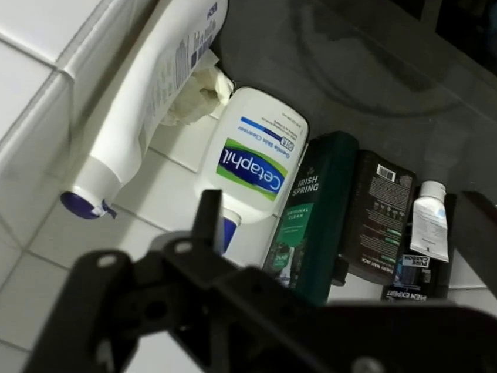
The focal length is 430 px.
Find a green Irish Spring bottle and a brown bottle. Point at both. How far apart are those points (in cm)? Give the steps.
Green Irish Spring bottle: pixel (318, 202), depth ≈ 45.4 cm
Brown bottle: pixel (381, 214), depth ≈ 47.8 cm
Gap in the image plane ≈ 7.4 cm
Depth gap = 47.8 - 45.4 = 2.4 cm
Total distance = √(gap in the image plane² + depth gap²) = √(7.4² + 2.4²) = 7.8 cm
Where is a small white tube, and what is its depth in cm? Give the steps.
Position in the image: (429, 221)
Edge pixels: (426, 181), (429, 257)
Size in the image = √((429 - 426)² + (257 - 181)²) = 76 px
Real size ≈ 8.9 cm
Depth = focal length × real size / size in the image = 430 × 8.9 / 76 = 50.4 cm
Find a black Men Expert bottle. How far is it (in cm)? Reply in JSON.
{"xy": [415, 270], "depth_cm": 47.7}
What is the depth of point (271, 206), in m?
0.442
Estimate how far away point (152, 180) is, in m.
0.454
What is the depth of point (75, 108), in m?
0.267
